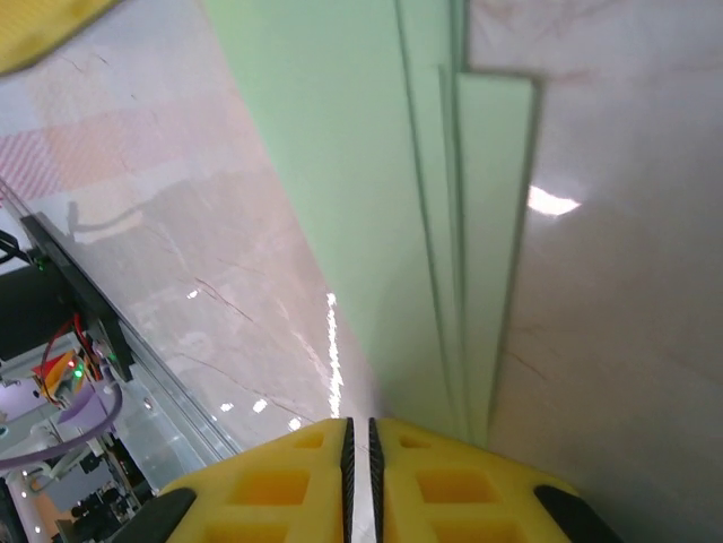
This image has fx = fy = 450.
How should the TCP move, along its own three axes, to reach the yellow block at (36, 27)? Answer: 0.050m to the left, 0.076m up and 0.009m forward.
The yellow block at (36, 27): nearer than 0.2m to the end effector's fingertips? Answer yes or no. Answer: Yes.
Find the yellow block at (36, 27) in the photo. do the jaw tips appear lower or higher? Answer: Lower.
